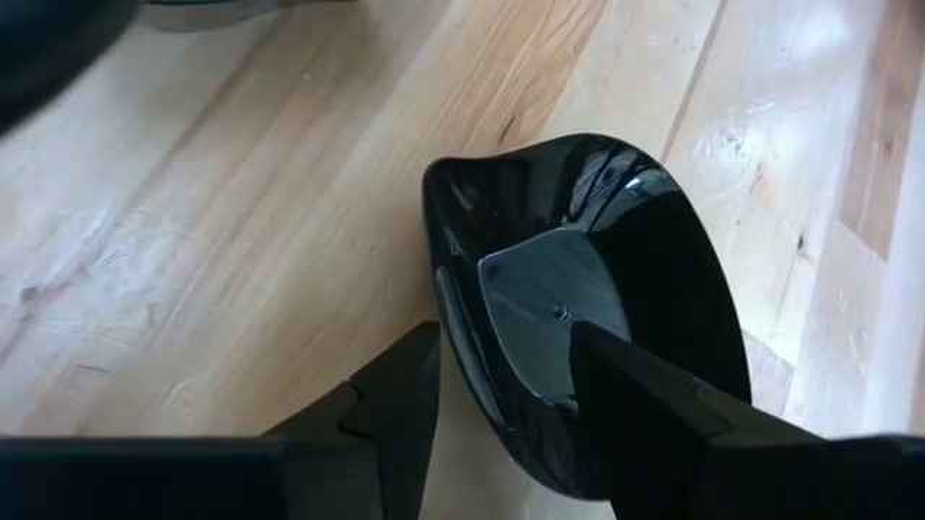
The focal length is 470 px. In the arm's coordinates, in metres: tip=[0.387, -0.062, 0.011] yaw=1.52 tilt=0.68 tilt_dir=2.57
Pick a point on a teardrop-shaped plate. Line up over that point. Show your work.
Teardrop-shaped plate: pixel (570, 243)
Going straight down, the gripper lands at: (490, 348)
Gap right in the image ≈ 0.024 m
Gap up in the image ≈ 0.028 m
Image right, in the arm's axes = (cos(yaw), sin(yaw)) = (cos(1.52), sin(1.52)) = (0.051, 0.999)
Image up, in the arm's axes = (-sin(yaw), cos(yaw)) = (-0.999, 0.051)
Move = gap right × image right + gap up × image up = 0.024 × (0.051, 0.999) + 0.028 × (-0.999, 0.051) = (-0.027, 0.025) m
Target = tip + move = (0.387, -0.062) + (-0.027, 0.025) = (0.360, -0.037) m
Distance to move = √((-0.027)² + 0.025²) = 0.037 m
Lined up already (within 0.02 m)? 0.037 ≥ 0.02, so no
